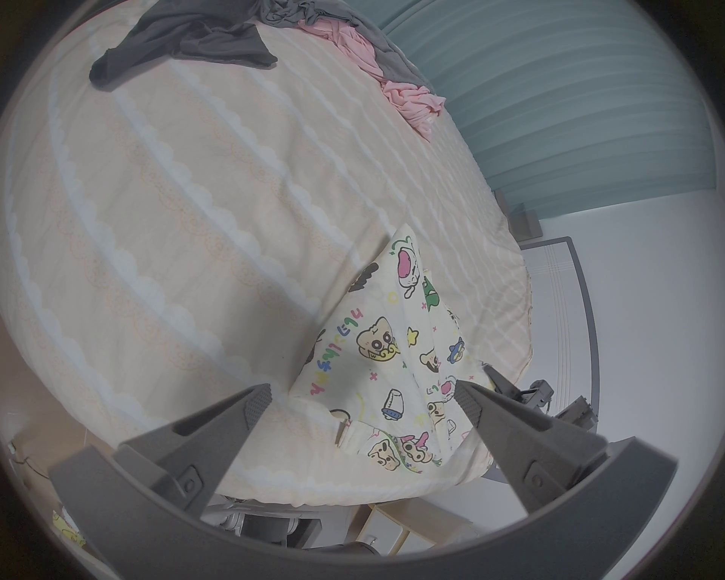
depth to the point at (x=361, y=340): 16.6 cm
range to the point at (x=336, y=330): 16.5 cm
direct distance the point at (x=361, y=340)–the point at (x=332, y=111): 31.1 cm
depth of the point at (x=220, y=252): 12.9 cm
the point at (x=503, y=264) camera range: 68.9 cm
distance camera to the point at (x=254, y=445): 12.3 cm
the point at (x=410, y=243) range from camera: 21.0 cm
straight-line distance the point at (x=220, y=252) to the point at (x=503, y=264): 89.4 cm
